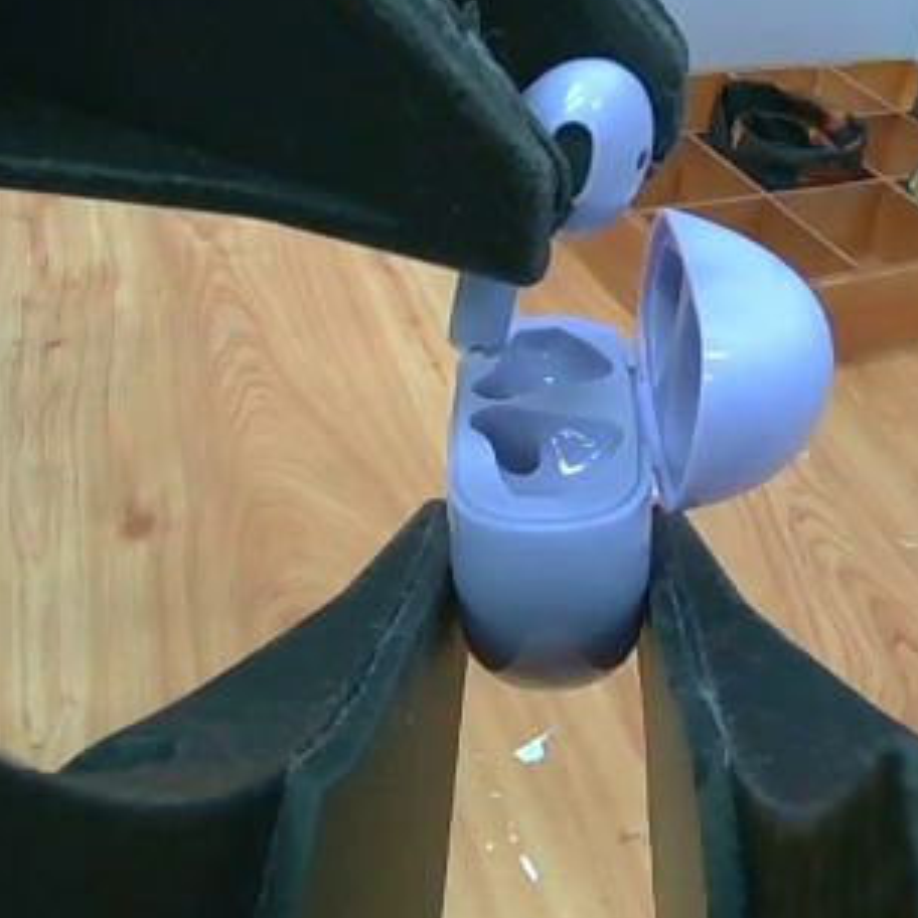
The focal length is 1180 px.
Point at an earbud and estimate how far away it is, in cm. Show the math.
Pixel: (587, 101)
Edge pixels: (575, 62), (620, 212)
Size in the image = √((620 − 575)² + (212 − 62)²) = 157 px
Actual size ≈ 1.3 cm
Depth = focal length × actual size ÷ size in the image = 1180 × 1.3 ÷ 157 = 9.8 cm
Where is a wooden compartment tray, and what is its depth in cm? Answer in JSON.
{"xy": [895, 273], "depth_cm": 58.1}
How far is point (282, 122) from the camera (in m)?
0.100
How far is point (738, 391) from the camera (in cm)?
10.8
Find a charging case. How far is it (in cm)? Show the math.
Pixel: (578, 430)
Edge pixels: (459, 608), (762, 248)
Size in the image = √((762 − 459)² + (608 − 248)²) = 471 px
Actual size ≈ 4.7 cm
Depth = focal length × actual size ÷ size in the image = 1180 × 4.7 ÷ 471 = 11.8 cm
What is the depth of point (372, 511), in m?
0.459
